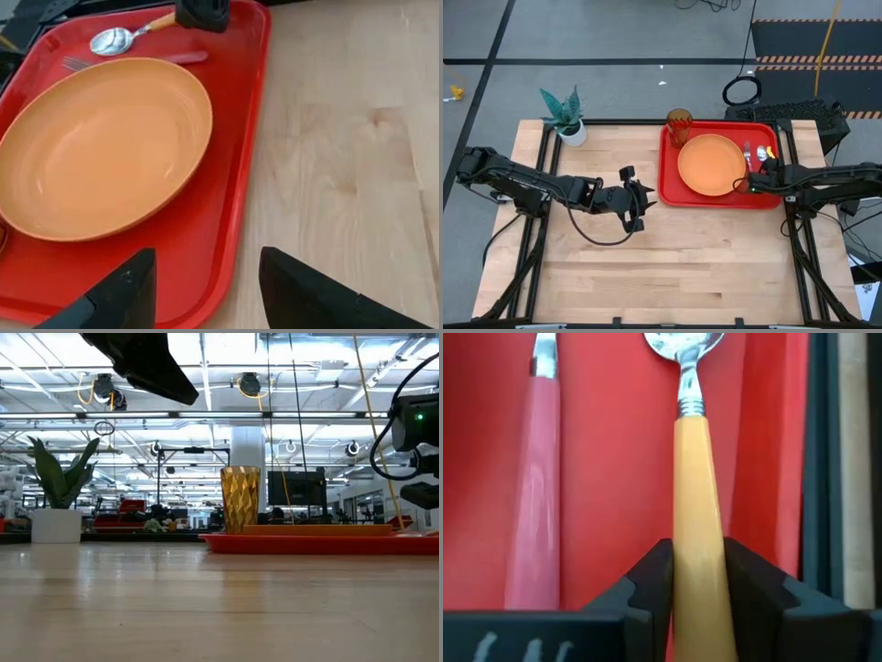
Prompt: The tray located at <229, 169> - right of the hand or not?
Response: Yes

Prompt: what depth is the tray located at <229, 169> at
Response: 14.3 inches

